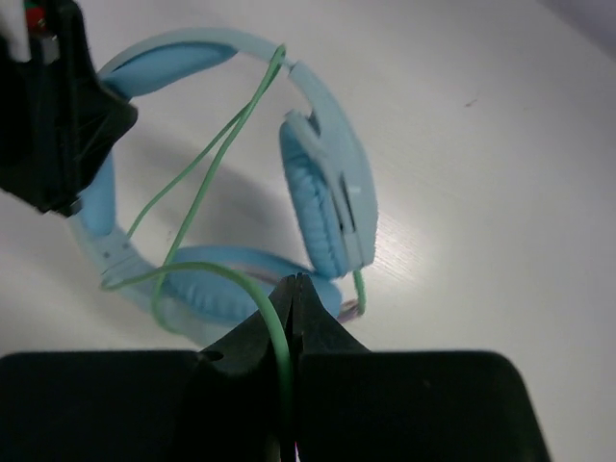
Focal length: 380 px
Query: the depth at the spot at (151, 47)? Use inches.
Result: around 8 in
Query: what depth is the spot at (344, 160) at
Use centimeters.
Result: around 22 cm
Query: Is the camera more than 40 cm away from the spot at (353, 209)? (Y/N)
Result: N
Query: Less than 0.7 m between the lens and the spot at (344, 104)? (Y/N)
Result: Y
